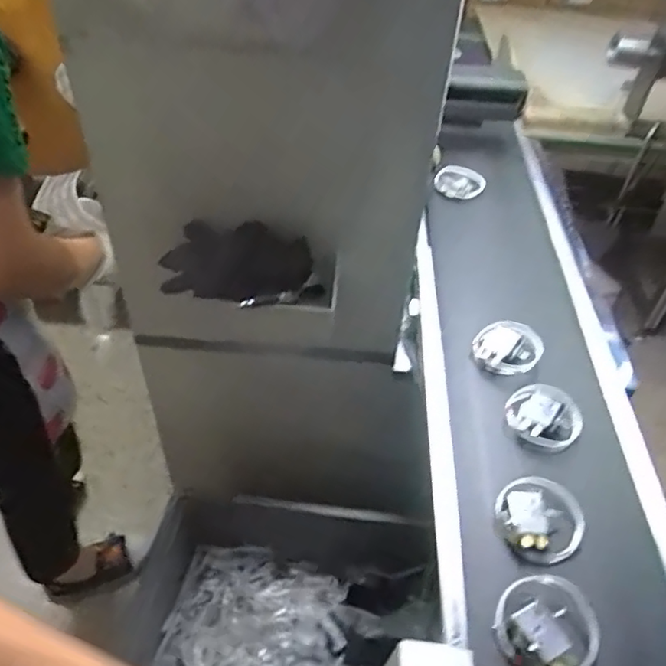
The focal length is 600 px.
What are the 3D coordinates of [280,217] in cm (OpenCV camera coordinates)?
(-5.9, -12.9, 67.6)

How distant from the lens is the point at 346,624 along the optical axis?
0.91 m

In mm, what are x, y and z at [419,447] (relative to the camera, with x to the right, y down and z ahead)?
(126, 165, 871)

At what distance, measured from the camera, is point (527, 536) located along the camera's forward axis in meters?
0.58

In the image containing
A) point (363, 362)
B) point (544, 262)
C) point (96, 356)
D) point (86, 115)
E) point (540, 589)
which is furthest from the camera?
point (96, 356)

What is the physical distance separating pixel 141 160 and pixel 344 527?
0.59 m

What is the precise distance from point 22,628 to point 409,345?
0.66 m

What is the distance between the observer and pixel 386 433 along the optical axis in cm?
88.2

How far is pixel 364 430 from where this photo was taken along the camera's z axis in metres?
0.89

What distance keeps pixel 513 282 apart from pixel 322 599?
0.62 meters

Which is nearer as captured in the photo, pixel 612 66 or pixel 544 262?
pixel 544 262

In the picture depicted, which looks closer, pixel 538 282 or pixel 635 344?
pixel 538 282

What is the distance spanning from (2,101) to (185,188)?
195mm

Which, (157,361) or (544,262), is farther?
(544,262)

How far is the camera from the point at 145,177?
0.68 m

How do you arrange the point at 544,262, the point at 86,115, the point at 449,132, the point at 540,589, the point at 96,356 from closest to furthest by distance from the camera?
the point at 540,589
the point at 86,115
the point at 544,262
the point at 449,132
the point at 96,356

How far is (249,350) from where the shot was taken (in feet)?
2.81

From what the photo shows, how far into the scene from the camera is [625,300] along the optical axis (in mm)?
1861

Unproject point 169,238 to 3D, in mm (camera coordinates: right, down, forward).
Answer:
(-201, -116, 741)

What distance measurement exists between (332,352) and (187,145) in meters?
0.35

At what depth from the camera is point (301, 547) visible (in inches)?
37.90

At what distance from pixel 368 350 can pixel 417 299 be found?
0.11 metres

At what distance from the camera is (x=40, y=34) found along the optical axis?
0.88 metres
